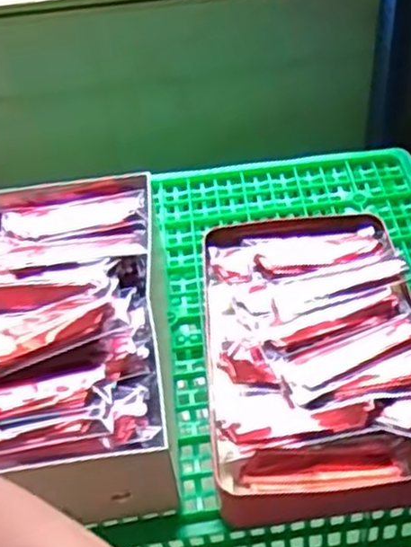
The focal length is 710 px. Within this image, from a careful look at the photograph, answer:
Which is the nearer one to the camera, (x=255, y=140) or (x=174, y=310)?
(x=174, y=310)

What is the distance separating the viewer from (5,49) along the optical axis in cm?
114.4

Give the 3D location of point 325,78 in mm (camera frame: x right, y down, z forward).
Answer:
(232, -379, 1343)

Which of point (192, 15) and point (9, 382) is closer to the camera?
point (9, 382)

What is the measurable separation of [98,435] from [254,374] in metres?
0.151

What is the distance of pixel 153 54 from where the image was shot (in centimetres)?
118.6

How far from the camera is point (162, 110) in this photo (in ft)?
4.367

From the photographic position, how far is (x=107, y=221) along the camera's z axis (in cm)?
74.4

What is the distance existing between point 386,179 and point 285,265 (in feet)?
0.795

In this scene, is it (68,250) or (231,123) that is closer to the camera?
(68,250)

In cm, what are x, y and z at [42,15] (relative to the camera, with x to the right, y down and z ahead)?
(-25.1, -39.6, 108.1)

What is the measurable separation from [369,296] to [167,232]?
0.911 feet

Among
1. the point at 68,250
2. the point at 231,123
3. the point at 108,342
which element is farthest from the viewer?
the point at 231,123

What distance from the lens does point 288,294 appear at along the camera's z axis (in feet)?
2.301

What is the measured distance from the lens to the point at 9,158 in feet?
4.548

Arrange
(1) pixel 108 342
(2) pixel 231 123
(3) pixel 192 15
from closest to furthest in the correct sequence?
(1) pixel 108 342, (3) pixel 192 15, (2) pixel 231 123

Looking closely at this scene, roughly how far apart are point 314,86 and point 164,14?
38.0 cm

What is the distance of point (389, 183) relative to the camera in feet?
2.888

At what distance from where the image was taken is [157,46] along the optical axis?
1.171 metres

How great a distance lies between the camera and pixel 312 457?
617 mm

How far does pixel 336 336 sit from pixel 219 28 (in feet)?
2.250

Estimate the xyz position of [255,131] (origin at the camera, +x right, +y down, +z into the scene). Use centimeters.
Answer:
(10.3, -29.2, 144.4)

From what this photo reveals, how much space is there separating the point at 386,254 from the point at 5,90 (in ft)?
2.590
